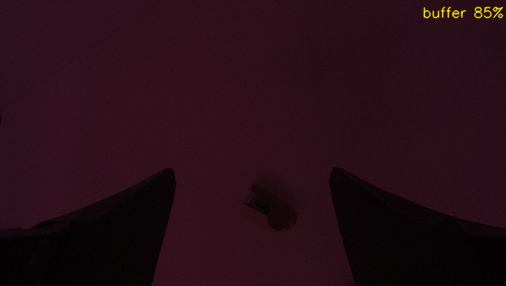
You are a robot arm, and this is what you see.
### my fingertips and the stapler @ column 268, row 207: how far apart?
15.6 cm

